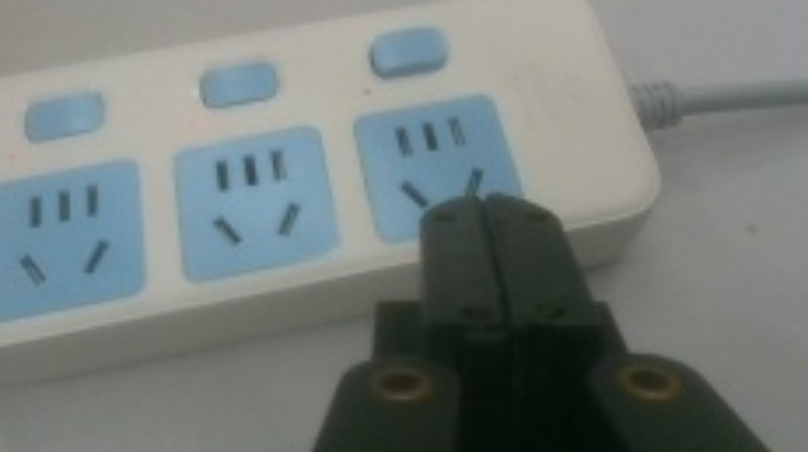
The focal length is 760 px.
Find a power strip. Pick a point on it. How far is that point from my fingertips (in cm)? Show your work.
Where the fingertips would meet: pixel (475, 250), depth ≈ 11.2 cm
Power strip: pixel (176, 197), depth ≈ 17.1 cm
Ahead = object depth − fingertip depth = 17.1 − 11.2 = 5.9 cm
Right of the fingertips ≈ -6.2 cm
Down from the fingertips ≈ -0.8 cm
Total distance = √(ahead² + right² + down²) = √(5.9² + (-6.2)² + (-0.8)²) = 8.6 cm
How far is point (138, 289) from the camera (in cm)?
16.1
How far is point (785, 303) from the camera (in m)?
0.19
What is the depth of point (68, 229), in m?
0.17
